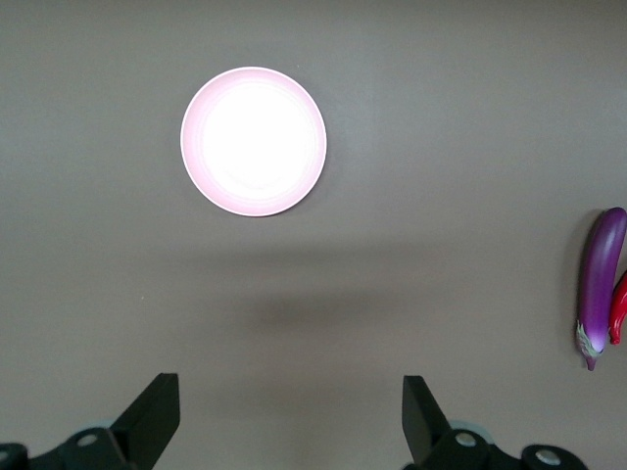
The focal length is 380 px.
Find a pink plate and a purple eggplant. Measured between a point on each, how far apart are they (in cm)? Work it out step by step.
Pink plate: at (253, 136), depth ≈ 52.7 cm
Purple eggplant: at (605, 239), depth ≈ 53.1 cm
Offset in the image plane ≈ 51.6 cm
Depth offset = 53.1 - 52.7 = 0.4 cm
Straight-line distance = √(offset in the image plane² + depth offset²) = √(51.6² + 0.4²) = 51.6 cm
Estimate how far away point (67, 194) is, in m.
0.543
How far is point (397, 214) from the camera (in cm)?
55.2
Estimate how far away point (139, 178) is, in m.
0.541
